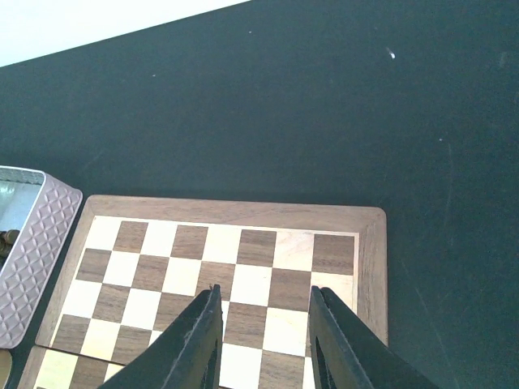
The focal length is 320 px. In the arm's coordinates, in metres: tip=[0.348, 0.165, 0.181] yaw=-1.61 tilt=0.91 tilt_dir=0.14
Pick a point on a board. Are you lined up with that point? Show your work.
Board: at (242, 212)
Spot straight below the gripper: (314, 329)
Gap right in the picture: about -0.053 m
Gap up in the picture: about 0.093 m
Picture right, in the arm's axes = (cos(yaw), sin(yaw)) = (cos(-1.61), sin(-1.61)) = (-0.039, -0.999)
Picture up, in the arm's axes = (-sin(yaw), cos(yaw)) = (0.999, -0.039)
Move = gap right * picture right + gap up * picture up = -0.053 * (-0.039, -0.999) + 0.093 * (0.999, -0.039) = (0.095, 0.049) m
Goal = tip + move = (0.348, 0.165) + (0.095, 0.049) = (0.443, 0.214) m
Length of the move = sqrt(0.095^2 + 0.049^2) = 0.107 m
Lined up (within 0.02 m)? 0.107 >= 0.02, so no
